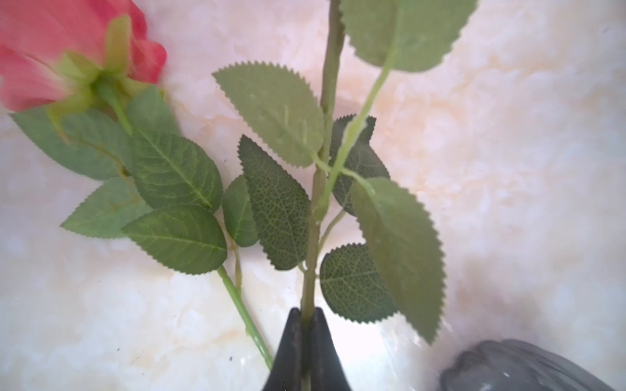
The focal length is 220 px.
Query: What is the distance between the camera and pixel 557,73?
A: 335 mm B: 152 mm
Result: B
Query: Estimate the distance from the camera to pixel 442,373.
A: 149 mm B: 298 mm
Result: A
Query: Depth estimate for pixel 304,38, please.
A: 226 mm B: 352 mm C: 146 mm D: 94 mm
Result: C
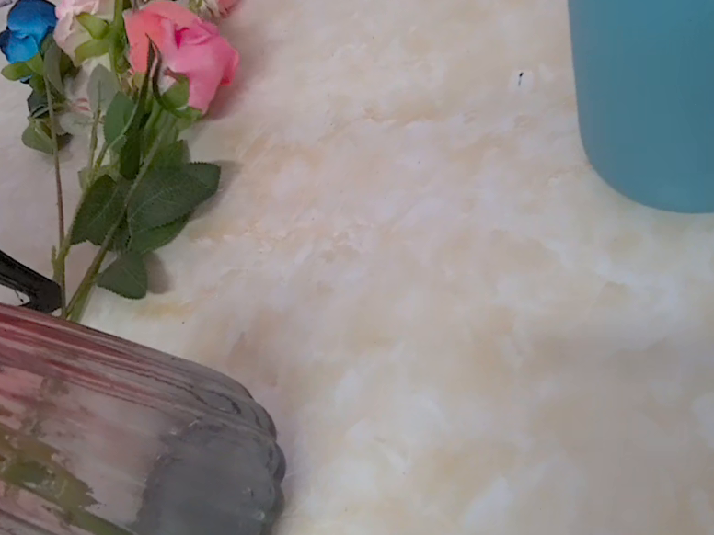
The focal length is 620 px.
Query: What is the distance between the camera and pixel 416,118?
A: 190 mm B: 357 mm
Result: B
Query: Estimate the distance from the camera to pixel 367,145.
A: 599 mm B: 363 mm
Result: B
Query: Depth estimate for pixel 16,163, please.
A: 268 mm B: 1059 mm C: 532 mm D: 135 mm
Result: C
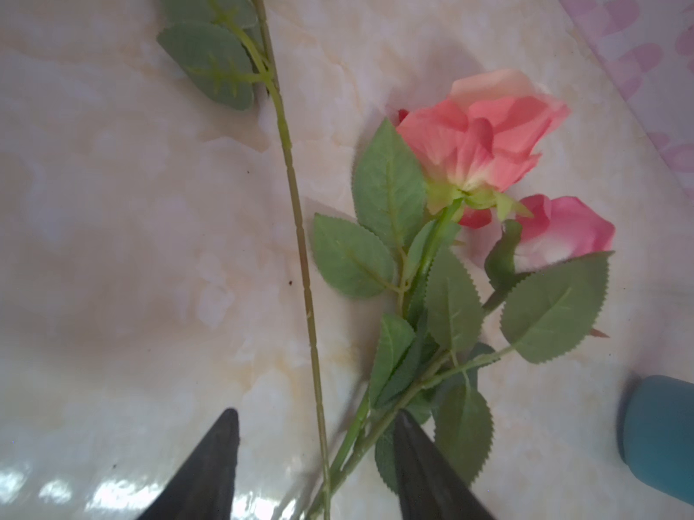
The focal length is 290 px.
Query: What is the distance between the camera and pixel 653,455?
A: 1216 mm B: 756 mm C: 292 mm D: 470 mm
Result: C
Query: Estimate the distance from the camera to pixel 11,397.
A: 40 mm B: 89 mm C: 60 mm D: 27 mm
Result: B
Query: Depth estimate for pixel 434,357, please.
A: 497 mm B: 279 mm C: 157 mm
Result: C
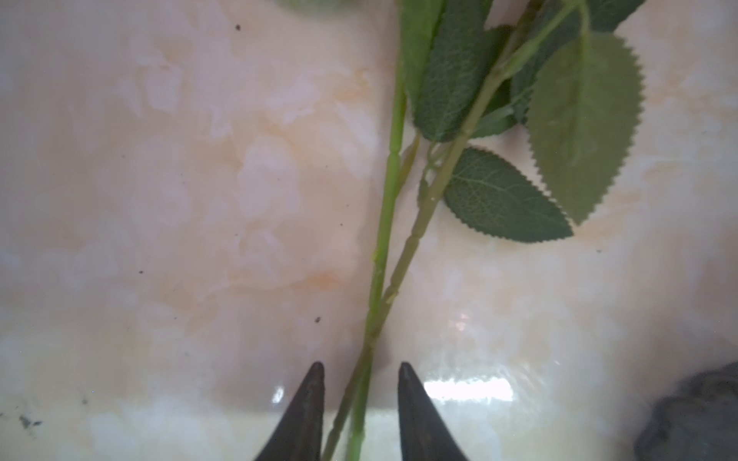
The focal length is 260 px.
Query: What is the distance between the camera and pixel 295,370?
A: 105 mm B: 174 mm C: 63 mm
Result: A
Query: Estimate the distance from the camera to pixel 520,334.
A: 197 mm B: 105 mm C: 56 mm D: 370 mm
Result: B
Query: Depth estimate for pixel 503,299, please.
A: 104 mm B: 34 mm C: 59 mm D: 19 mm
Result: A
